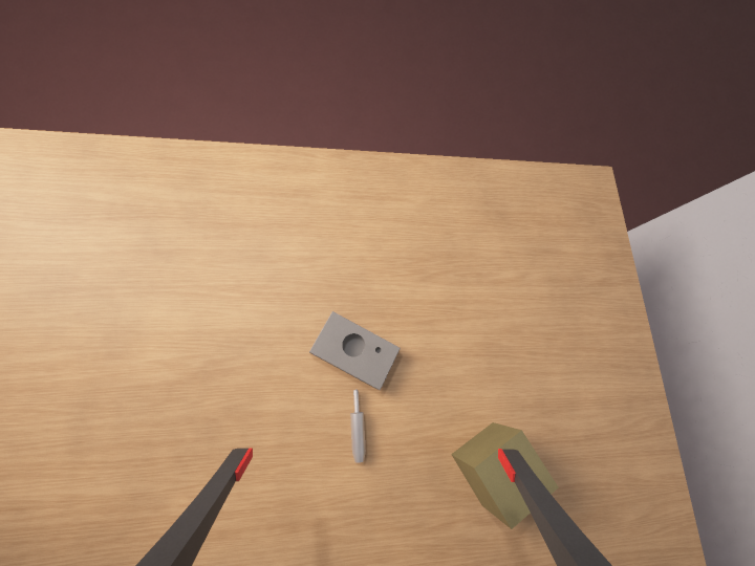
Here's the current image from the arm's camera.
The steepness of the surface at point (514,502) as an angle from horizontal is 0°.
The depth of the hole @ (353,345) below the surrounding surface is 0.9 cm.
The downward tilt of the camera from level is 73°.
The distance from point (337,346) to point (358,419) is 6.0 cm.
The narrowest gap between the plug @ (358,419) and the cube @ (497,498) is 7.2 cm.
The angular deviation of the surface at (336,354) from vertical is 90°.
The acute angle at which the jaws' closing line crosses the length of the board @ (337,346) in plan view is 27°.
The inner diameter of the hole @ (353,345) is 1.9 cm.
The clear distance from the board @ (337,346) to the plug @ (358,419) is 0.8 cm.
